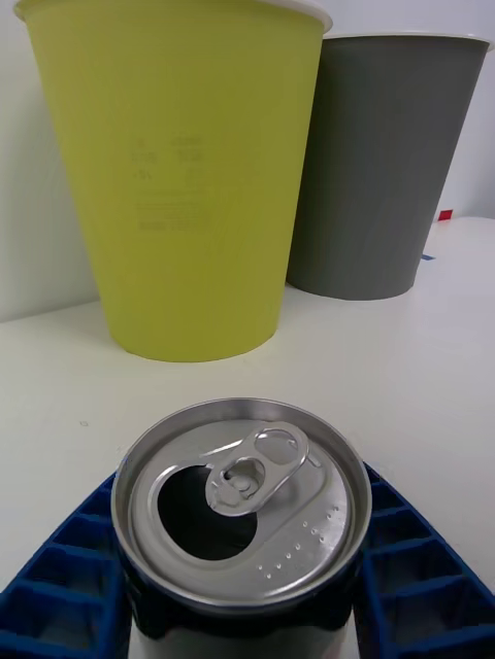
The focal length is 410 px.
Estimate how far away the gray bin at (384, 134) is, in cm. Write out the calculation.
Physical span ≈ 22.9 cm
Opposite edges: (367, 299), (407, 34)
Span in pixels = √((407 - 367)² + (299 - 34)²) = 268 px
Distance from the camera = focal length · physical span / span in pixels = 410 · 22.9 / 268 = 35.0 cm
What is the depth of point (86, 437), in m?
0.247
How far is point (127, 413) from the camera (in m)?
0.267
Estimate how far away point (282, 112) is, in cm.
24.9
